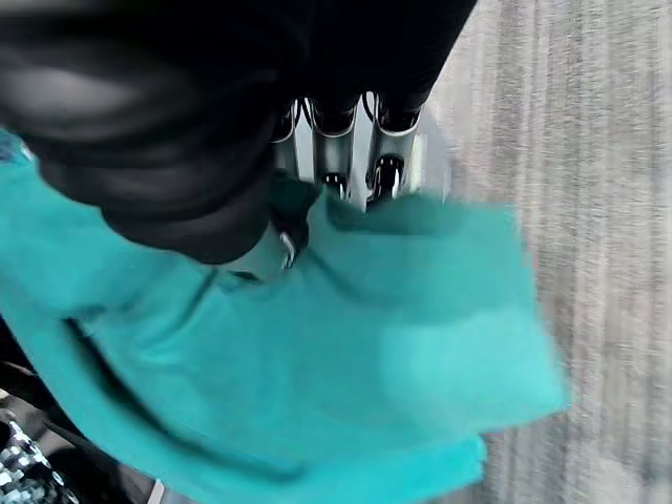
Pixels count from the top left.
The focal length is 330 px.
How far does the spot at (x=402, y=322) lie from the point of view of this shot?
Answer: 10.7 cm.
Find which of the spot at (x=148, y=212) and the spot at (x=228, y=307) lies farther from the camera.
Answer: The spot at (x=228, y=307).
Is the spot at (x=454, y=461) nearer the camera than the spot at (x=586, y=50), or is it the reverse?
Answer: The spot at (x=454, y=461).
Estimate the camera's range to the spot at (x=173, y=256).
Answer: 10.9 cm.
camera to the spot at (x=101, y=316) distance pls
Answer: 11.8 cm.
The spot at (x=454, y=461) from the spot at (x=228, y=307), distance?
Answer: 11.9 cm.
